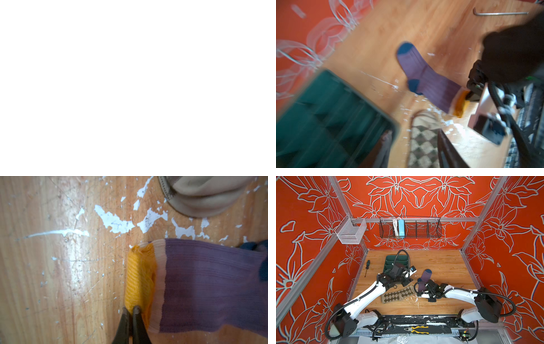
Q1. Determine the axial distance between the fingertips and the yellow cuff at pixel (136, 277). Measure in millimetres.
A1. 6 millimetres

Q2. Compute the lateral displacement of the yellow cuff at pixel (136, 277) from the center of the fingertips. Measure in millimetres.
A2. right: 6 millimetres

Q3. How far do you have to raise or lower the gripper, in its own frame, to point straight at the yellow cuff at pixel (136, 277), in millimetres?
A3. up: 34 millimetres

